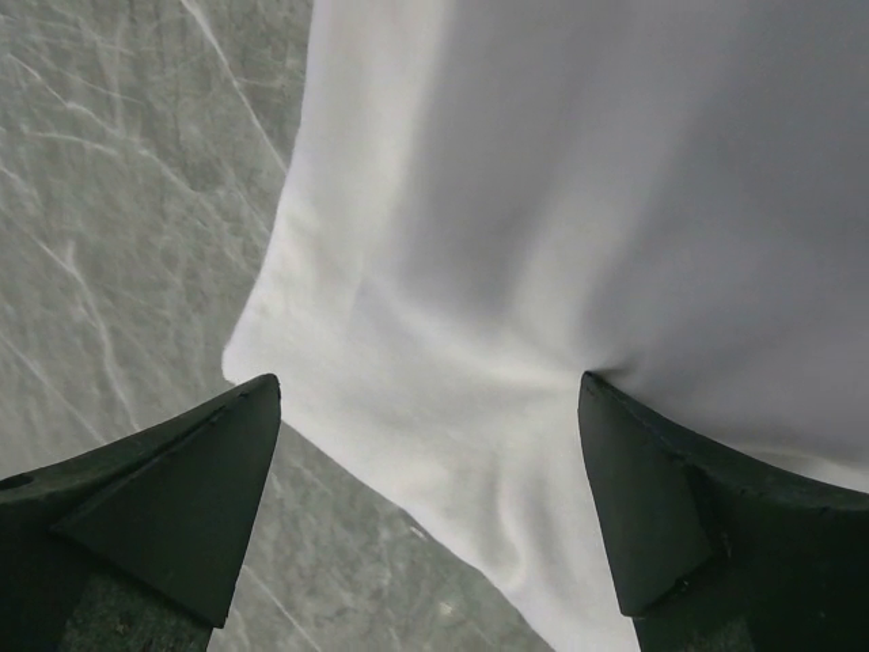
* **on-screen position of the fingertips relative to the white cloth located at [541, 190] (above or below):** Below
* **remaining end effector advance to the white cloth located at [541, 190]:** 29 mm
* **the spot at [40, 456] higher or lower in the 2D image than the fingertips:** Lower
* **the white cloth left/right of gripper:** Right
